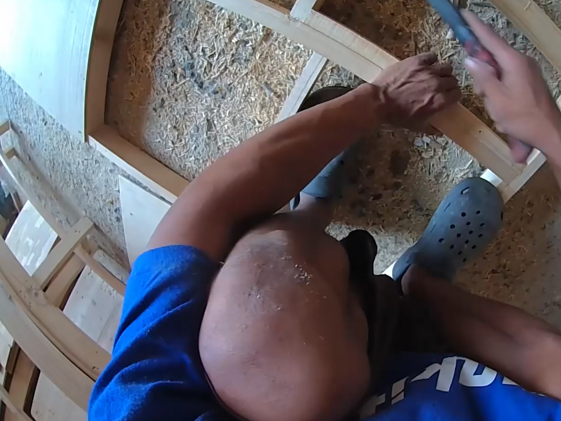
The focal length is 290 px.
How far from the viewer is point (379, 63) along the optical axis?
1.168 ft

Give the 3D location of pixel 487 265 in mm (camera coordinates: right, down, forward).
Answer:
(516, 150, 594)

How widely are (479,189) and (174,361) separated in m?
0.461

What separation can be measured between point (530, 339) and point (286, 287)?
0.802ft

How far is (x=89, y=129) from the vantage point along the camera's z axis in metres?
0.671

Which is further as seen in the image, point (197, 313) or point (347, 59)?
point (347, 59)

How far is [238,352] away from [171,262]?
0.277ft

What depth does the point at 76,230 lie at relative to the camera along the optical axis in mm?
1003

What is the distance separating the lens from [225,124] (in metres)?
0.582

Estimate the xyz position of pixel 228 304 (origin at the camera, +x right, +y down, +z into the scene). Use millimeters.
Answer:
(-31, 53, 158)

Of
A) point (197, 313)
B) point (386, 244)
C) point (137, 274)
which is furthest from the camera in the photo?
point (386, 244)

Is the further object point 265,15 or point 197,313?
point 265,15

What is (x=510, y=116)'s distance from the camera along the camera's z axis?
0.201 meters

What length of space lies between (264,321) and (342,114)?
0.247 m

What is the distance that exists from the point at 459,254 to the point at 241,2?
1.798 feet

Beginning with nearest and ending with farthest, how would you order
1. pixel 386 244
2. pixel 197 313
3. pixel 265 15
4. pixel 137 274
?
pixel 197 313 → pixel 137 274 → pixel 265 15 → pixel 386 244

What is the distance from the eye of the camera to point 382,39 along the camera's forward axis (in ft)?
1.272

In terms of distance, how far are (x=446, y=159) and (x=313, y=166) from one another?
325 mm

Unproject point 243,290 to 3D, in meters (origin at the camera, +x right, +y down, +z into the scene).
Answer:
(-0.022, 0.045, 0.160)

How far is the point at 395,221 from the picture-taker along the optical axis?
0.593 meters

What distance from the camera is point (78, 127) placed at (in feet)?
2.063

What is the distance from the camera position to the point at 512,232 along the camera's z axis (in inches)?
20.30
